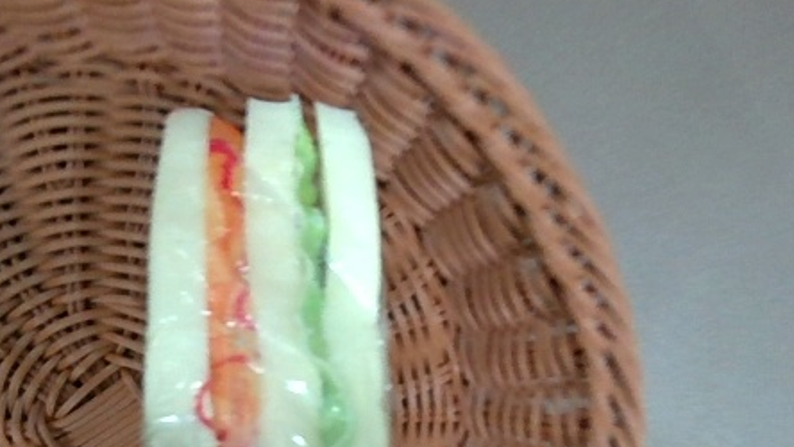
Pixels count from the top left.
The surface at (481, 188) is 48 millimeters above the table.
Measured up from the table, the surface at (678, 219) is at 0 millimeters.
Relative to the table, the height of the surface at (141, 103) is 16 millimeters.
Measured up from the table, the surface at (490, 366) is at 28 millimeters.
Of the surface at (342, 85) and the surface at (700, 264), the surface at (342, 85) is higher.
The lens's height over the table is 228 millimeters.
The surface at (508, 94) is 58 millimeters above the table.
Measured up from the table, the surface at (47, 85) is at 16 millimeters.
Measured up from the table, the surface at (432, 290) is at 18 millimeters.
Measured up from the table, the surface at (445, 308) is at 18 millimeters.
